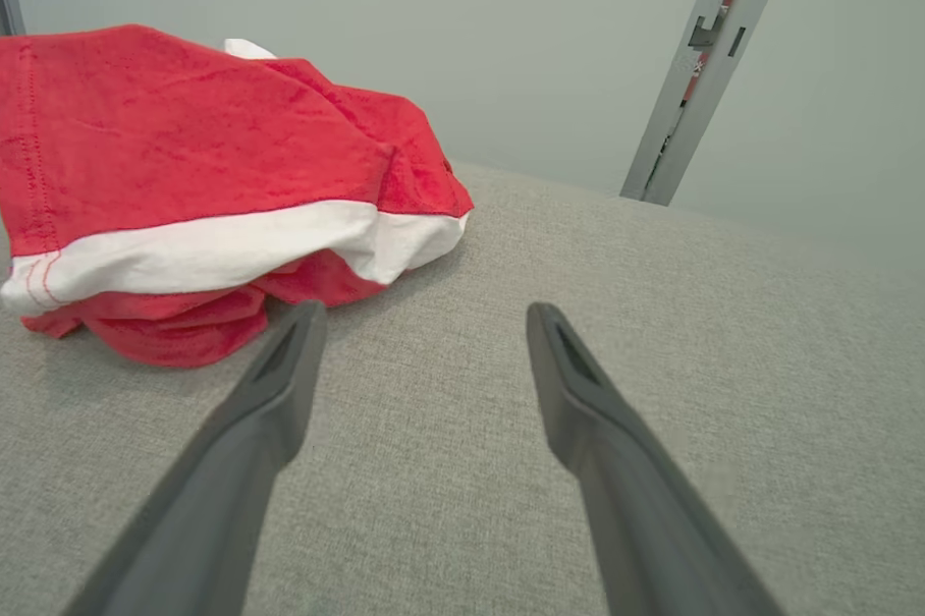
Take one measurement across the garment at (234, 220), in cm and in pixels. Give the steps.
Physical size ≈ 13.1 cm
Endpoints: (223, 51), (243, 344)
Size in pixels = √((243 - 223)² + (344 - 51)²) = 294 px
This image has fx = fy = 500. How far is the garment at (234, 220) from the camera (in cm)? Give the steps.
Distance = focal length · physical size / size in pixels = 500 · 13.1 / 294 = 22.3 cm
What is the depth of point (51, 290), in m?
0.173
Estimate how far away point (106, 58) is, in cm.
20.8
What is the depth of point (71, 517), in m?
0.168
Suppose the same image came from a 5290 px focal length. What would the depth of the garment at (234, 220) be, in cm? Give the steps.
Distance = focal length · physical size / size in pixels = 5290 · 13.1 / 294 = 235.7 cm
